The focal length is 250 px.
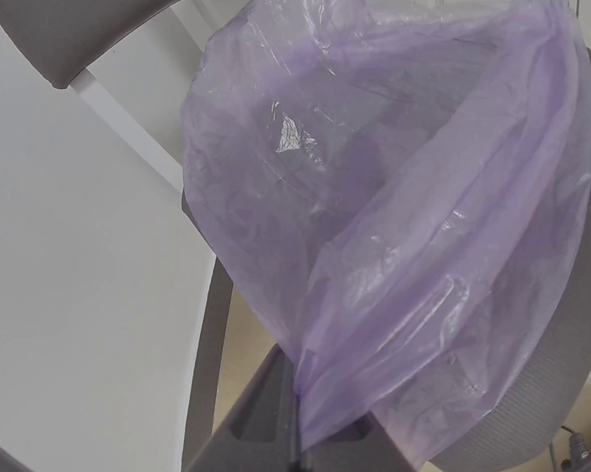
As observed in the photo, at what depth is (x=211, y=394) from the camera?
1.911 ft

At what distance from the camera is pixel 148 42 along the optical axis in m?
0.455

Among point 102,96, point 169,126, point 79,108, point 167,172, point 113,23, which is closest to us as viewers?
point 113,23

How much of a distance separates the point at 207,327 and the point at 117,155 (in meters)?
0.469

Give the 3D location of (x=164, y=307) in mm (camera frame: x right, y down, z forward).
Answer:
(-292, 163, 524)

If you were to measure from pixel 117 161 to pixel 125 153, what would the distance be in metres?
0.028

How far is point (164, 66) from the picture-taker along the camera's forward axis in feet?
1.696

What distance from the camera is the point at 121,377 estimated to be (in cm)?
39.8

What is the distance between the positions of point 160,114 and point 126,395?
647 millimetres

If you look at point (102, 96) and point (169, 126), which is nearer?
point (102, 96)

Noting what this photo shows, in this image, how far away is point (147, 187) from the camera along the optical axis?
52.5 cm

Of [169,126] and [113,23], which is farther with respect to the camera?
[169,126]

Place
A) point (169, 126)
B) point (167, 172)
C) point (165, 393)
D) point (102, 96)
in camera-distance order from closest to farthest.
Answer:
point (102, 96), point (167, 172), point (165, 393), point (169, 126)

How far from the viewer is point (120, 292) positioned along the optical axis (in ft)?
1.431

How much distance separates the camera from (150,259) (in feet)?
1.676

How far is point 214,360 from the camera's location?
24.74 inches

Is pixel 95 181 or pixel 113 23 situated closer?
pixel 113 23

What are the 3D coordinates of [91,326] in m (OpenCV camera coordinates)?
(-0.361, 0.168, 0.371)

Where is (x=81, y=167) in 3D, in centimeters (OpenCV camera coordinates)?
(-40.6, -12.1, 38.4)

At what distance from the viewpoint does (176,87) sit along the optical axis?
583mm

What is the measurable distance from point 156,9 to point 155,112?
0.420 m

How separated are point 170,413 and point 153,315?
0.749 feet

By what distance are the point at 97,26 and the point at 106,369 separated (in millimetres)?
520
